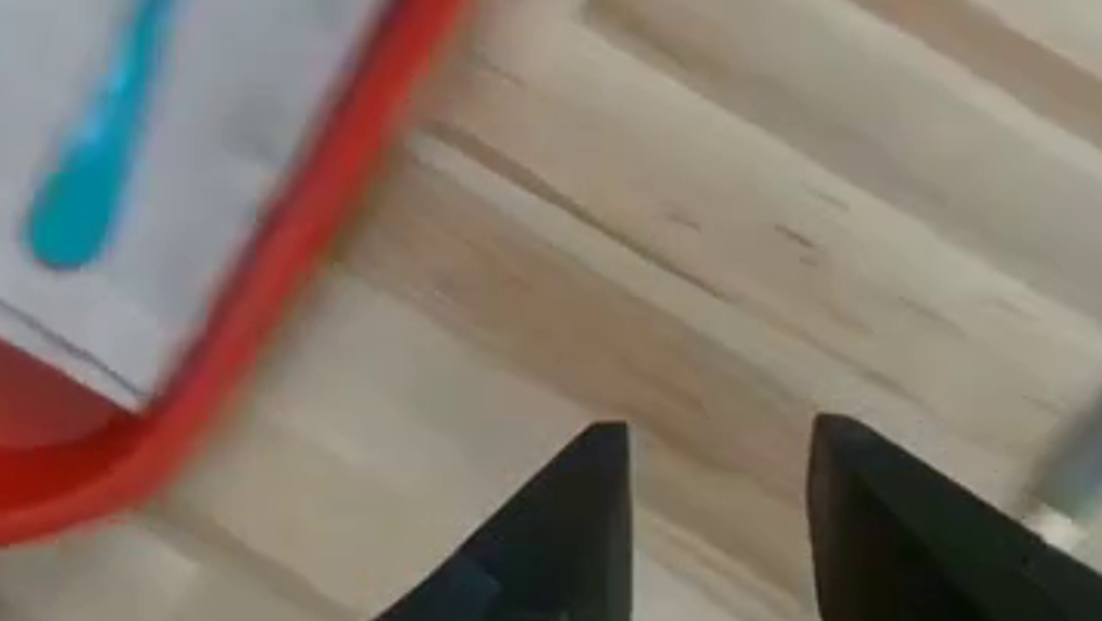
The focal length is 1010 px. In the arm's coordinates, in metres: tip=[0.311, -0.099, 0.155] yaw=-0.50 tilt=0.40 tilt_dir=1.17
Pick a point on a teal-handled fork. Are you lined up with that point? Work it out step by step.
Teal-handled fork: pixel (121, 69)
Going straight down, the gripper lands at: (689, 378)
Gap right in the image ≈ -0.149 m
Gap up in the image ≈ 0.081 m
Image right, in the arm's axes = (cos(yaw), sin(yaw)) = (cos(-0.50), sin(-0.50)) = (0.878, -0.479)
Image up, in the arm's axes = (-sin(yaw), cos(yaw)) = (0.479, 0.878)
Move = gap right * image right + gap up * image up = -0.149 * (0.878, -0.479) + 0.081 * (0.479, 0.878) = (-0.092, 0.142) m
Target = tip + move = (0.311, -0.099) + (-0.092, 0.142) = (0.219, 0.043) m
Distance to move = sqrt((-0.092)^2 + 0.142^2) = 0.169 m
Lined up (within 0.02 m)? 0.169 >= 0.02, so no
